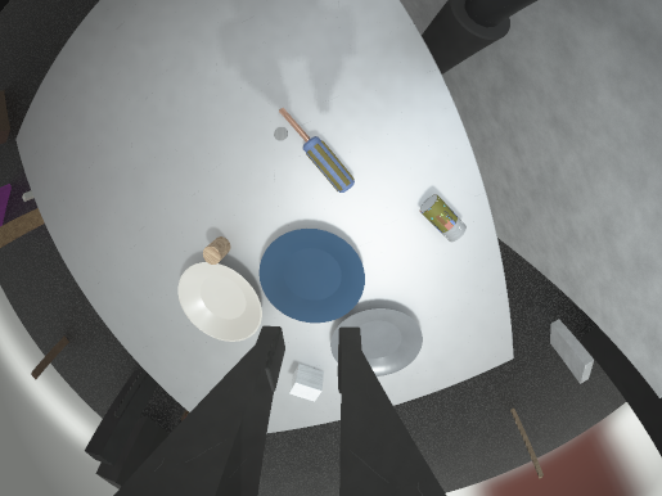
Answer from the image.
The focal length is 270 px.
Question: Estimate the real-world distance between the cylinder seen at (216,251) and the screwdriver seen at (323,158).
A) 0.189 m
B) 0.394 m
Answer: A

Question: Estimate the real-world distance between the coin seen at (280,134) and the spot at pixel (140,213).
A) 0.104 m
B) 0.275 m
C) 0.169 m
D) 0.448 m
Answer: B

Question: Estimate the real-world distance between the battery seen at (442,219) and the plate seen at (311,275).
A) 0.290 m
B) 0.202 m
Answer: B

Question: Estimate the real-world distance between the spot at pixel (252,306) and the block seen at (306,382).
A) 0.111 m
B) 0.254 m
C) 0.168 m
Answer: C

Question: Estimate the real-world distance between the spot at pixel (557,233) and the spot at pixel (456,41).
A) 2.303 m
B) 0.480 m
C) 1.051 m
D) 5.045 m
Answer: B

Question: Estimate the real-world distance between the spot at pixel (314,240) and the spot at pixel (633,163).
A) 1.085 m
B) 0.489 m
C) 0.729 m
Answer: B

